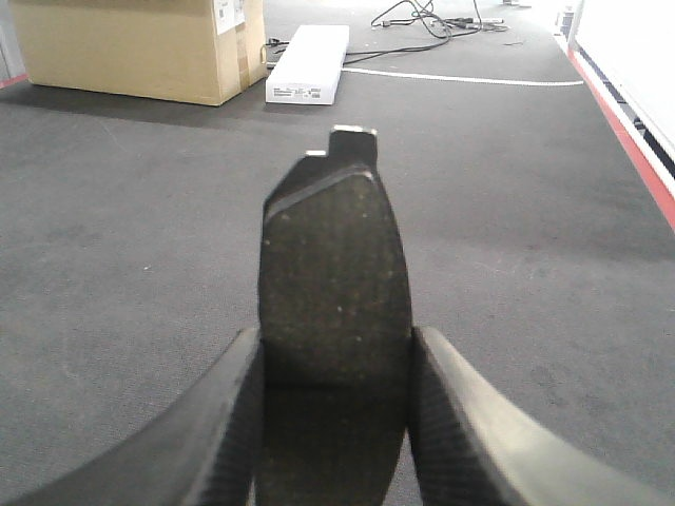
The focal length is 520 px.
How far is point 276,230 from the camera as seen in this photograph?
0.366ft

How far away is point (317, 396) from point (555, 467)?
0.062 meters

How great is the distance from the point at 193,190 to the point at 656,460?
615mm

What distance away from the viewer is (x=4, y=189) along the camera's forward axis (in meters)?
0.740

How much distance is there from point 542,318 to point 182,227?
433 mm

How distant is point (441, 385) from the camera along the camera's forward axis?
93mm

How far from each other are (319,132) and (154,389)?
0.611m

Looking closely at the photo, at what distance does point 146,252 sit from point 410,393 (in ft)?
1.811

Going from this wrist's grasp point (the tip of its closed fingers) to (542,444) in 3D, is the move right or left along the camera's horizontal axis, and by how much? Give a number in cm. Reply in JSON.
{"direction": "right", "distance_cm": 2.9}

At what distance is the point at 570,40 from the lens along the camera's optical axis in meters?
1.582

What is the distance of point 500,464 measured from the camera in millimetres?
68

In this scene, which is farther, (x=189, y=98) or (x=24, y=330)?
(x=189, y=98)

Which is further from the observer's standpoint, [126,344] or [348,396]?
[126,344]

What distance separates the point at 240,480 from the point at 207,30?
3.300 feet

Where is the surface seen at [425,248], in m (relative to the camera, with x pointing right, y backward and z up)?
(0.105, -0.628, -0.014)

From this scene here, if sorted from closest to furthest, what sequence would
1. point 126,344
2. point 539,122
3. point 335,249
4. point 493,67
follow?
point 335,249 → point 126,344 → point 539,122 → point 493,67

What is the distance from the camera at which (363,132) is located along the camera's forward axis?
120mm

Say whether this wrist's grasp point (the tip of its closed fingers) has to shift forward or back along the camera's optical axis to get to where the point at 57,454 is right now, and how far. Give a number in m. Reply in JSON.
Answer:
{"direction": "forward", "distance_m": 0.266}

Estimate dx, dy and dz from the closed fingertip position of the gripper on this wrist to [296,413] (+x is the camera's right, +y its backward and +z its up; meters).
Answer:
(-0.010, -0.001, -0.011)

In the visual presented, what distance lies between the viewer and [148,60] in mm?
1036

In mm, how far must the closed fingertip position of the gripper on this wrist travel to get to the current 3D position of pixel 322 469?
26

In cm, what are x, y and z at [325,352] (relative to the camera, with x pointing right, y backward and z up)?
(-0.3, -11.7, -2.6)

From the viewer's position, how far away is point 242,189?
75.3 cm

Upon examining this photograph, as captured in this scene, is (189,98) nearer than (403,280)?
No

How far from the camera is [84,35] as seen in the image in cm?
104.3

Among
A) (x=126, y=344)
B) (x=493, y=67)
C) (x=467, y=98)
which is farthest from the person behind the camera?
(x=493, y=67)

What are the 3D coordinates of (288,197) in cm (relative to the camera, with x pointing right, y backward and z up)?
(-1.1, -11.1, 0.8)
